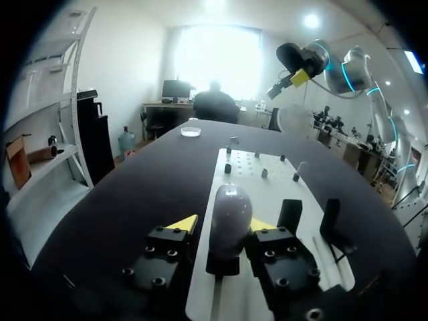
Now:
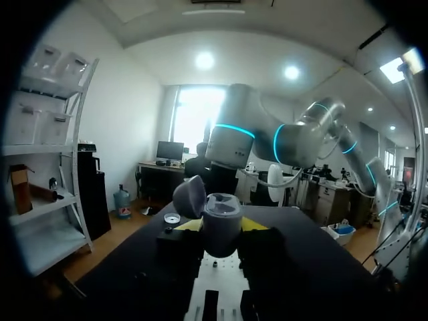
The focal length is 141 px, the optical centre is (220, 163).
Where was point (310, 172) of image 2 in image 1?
[323, 120]
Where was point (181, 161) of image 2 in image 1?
[189, 98]
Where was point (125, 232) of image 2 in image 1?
hidden
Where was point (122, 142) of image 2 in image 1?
[124, 84]
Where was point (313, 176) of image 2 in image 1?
[326, 126]
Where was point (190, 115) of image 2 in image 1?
[198, 54]
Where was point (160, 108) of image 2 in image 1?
[164, 49]
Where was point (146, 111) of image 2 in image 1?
[150, 52]
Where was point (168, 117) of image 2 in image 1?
[174, 57]
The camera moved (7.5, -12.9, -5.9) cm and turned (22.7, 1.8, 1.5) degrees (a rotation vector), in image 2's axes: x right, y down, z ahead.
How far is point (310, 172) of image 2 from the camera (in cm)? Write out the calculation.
In image 1: (323, 120)
Lens distortion: too large to triangulate
Depth ≈ 190.3 cm
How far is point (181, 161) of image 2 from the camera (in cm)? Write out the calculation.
In image 1: (189, 98)
Lens distortion: too large to triangulate
Depth ≈ 254.3 cm
